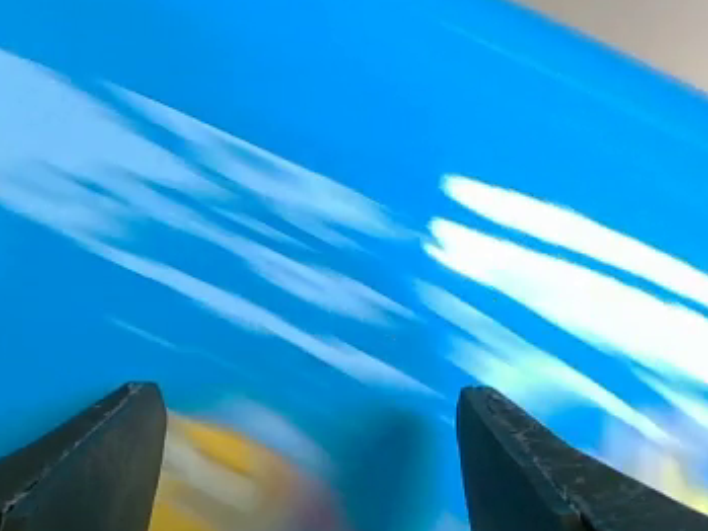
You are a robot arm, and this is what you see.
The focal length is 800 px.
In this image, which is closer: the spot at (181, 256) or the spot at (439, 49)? The spot at (181, 256)
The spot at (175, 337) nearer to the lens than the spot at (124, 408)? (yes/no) No
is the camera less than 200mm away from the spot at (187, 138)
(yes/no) Yes
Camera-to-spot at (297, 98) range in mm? 168mm
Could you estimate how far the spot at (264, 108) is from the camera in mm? 166mm
